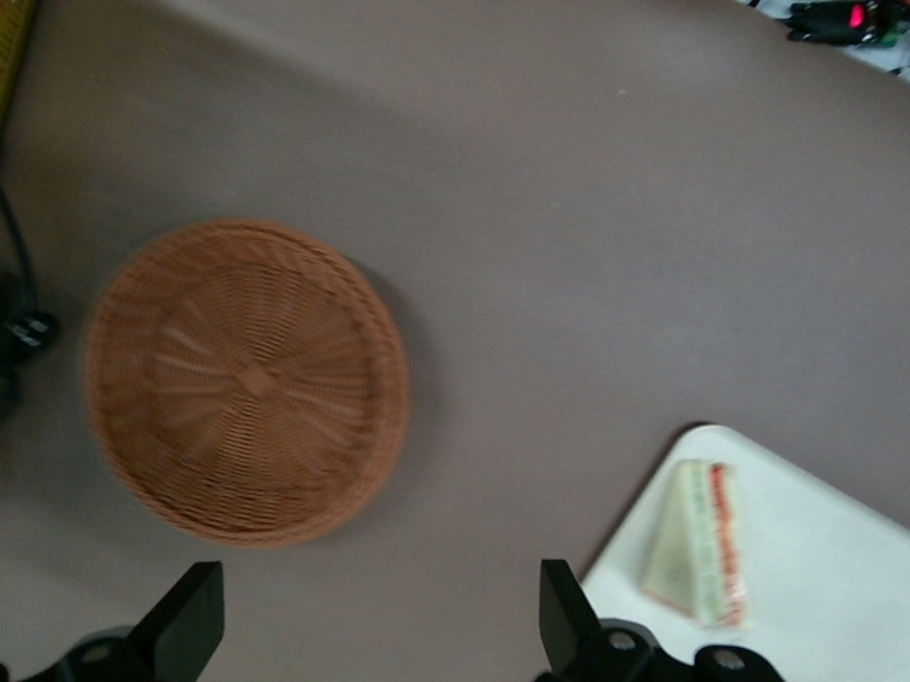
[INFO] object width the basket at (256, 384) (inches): 11
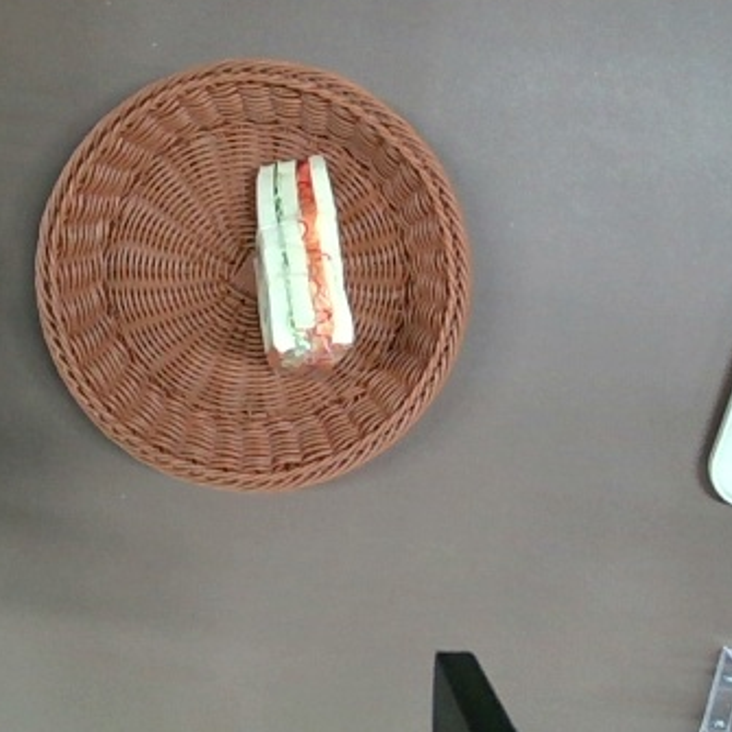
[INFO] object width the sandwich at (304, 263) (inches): 2
